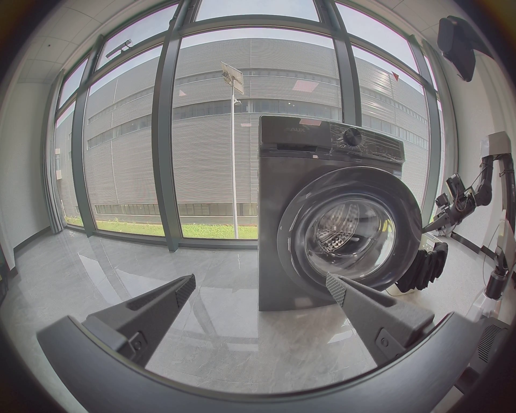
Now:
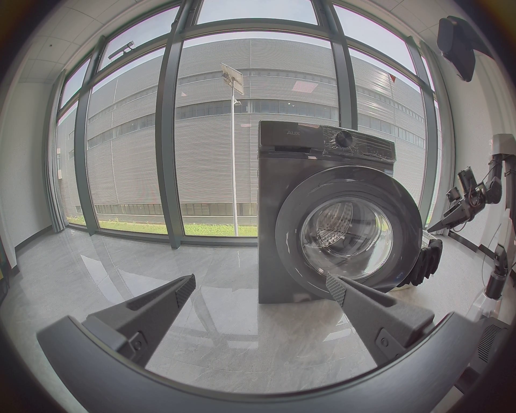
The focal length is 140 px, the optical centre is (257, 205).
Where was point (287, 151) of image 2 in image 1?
[291, 149]
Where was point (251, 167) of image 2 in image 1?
[251, 167]
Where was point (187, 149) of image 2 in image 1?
[187, 149]
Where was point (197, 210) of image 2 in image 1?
[197, 210]
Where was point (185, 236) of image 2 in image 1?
[182, 238]
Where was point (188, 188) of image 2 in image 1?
[188, 188]
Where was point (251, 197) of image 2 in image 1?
[251, 197]
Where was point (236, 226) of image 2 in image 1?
[236, 226]
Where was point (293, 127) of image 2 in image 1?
[298, 124]
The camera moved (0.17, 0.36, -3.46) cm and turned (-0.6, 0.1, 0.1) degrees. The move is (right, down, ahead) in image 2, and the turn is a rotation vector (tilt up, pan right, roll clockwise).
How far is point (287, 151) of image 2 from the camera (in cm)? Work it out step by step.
In image 1: (291, 149)
Lens distortion: small
With the camera's turn undone = (291, 149) rotated by (0.6, -0.1, -0.1) degrees = (291, 147)
Parallax in x = 291 - 287 = 4 px, too small to triangulate
Depth ≈ 42.2 cm
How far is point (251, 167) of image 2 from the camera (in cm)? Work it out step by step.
In image 1: (251, 167)
Lens distortion: small
With the camera's turn undone = (251, 167) rotated by (0.6, -0.1, -0.1) degrees = (251, 165)
Parallax in y = 165 - 167 = -2 px, too small to triangulate
Depth ≈ 107.9 cm
